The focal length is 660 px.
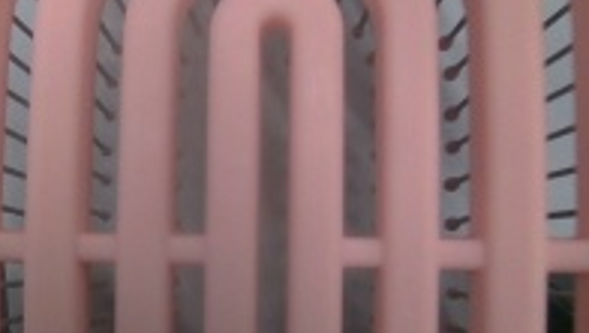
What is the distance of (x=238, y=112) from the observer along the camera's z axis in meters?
0.068

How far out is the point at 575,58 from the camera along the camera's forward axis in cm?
7.0

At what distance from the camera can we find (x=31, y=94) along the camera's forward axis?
6.3 centimetres

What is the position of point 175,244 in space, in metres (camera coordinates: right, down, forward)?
(-0.012, 0.008, 0.066)

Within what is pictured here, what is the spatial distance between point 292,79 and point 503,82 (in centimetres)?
1.9

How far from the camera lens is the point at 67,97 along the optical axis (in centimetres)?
6.4

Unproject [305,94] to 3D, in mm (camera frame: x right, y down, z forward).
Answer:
(1, -7, 67)

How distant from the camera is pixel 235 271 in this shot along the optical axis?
66 mm

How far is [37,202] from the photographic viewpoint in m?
0.061

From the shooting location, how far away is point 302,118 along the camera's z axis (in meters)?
0.066

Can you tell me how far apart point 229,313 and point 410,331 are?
17 millimetres

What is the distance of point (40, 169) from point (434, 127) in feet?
0.125

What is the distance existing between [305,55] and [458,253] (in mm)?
24

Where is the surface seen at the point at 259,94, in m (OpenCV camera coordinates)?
(-0.004, -0.007, 0.068)

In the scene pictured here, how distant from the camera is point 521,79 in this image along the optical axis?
6.6cm

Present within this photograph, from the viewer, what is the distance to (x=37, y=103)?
6.3 cm

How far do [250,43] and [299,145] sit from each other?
11 mm

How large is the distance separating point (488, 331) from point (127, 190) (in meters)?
0.036
